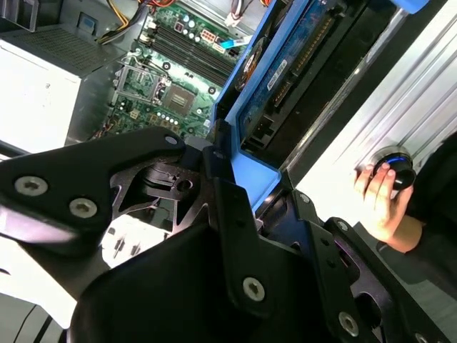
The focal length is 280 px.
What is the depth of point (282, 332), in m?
0.07
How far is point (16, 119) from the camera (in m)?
0.31
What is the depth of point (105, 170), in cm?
8.0
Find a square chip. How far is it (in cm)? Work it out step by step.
Position in the image: (178, 100)
Endpoints: (166, 93), (191, 106)
Apparent span = √((191 - 166)² + (106 - 93)²) = 28 px
Physical span ≈ 4.3 cm
Depth = focal length × physical span / apparent span = 280 × 4.3 / 28 = 43.0 cm
